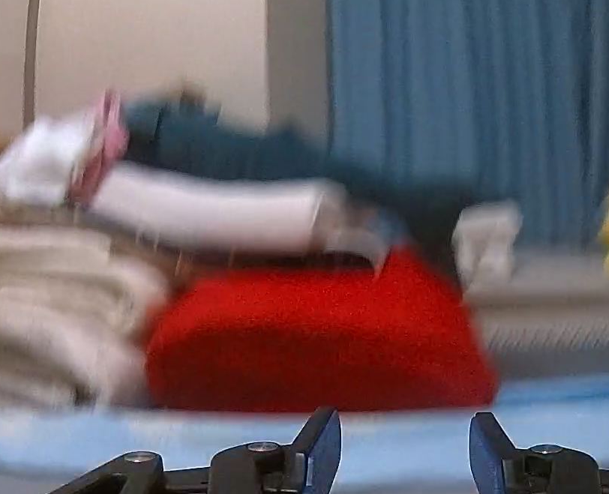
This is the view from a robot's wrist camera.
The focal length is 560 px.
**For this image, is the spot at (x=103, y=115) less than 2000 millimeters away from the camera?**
Yes

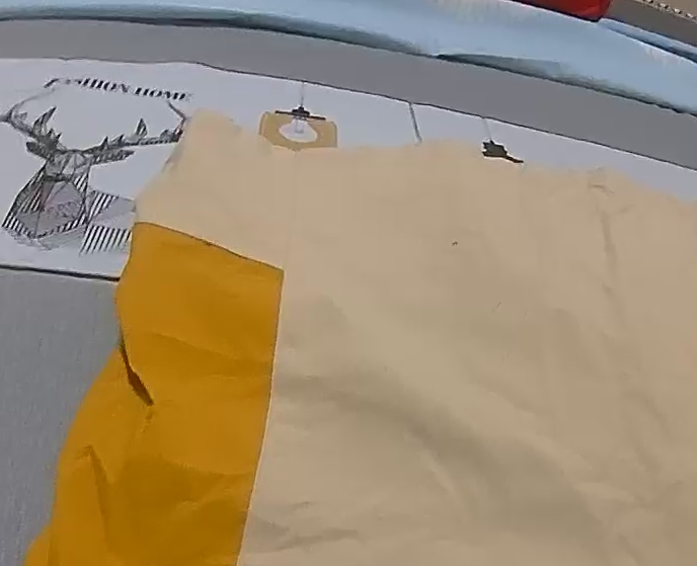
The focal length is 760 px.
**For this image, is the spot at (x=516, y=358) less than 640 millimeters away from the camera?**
Yes

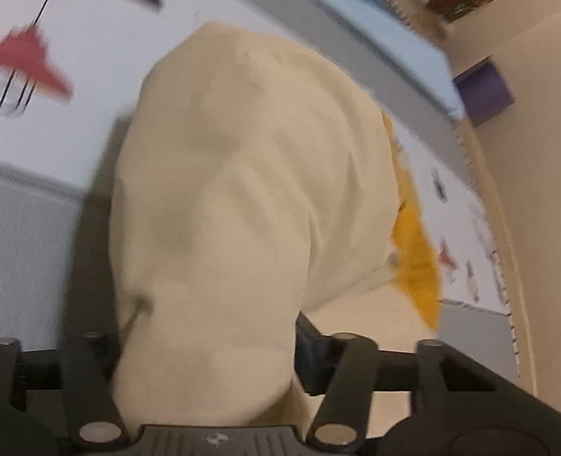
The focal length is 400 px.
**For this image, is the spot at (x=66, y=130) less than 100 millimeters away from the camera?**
No

